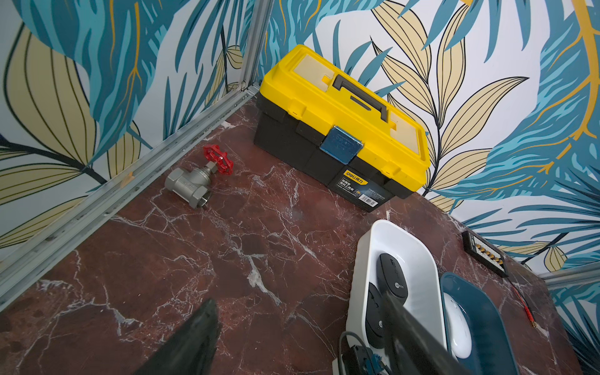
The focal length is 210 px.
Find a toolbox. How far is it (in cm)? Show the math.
Pixel: (328, 128)
Edges: (262, 82), (418, 188)
Size in the image = √((418 − 262)² + (188 − 82)²) = 189 px
Actual size ≈ 34.4 cm
Distance = focal length × actual size / size in the image = 210 × 34.4 / 189 = 38.2 cm
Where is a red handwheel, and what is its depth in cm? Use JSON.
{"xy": [215, 155], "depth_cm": 38.1}
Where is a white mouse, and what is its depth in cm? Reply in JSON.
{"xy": [461, 344], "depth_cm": 41.0}
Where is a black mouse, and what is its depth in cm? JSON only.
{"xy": [390, 276], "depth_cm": 42.3}
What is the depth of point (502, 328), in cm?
42.6
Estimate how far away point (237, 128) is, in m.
0.493
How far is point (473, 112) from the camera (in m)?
0.516
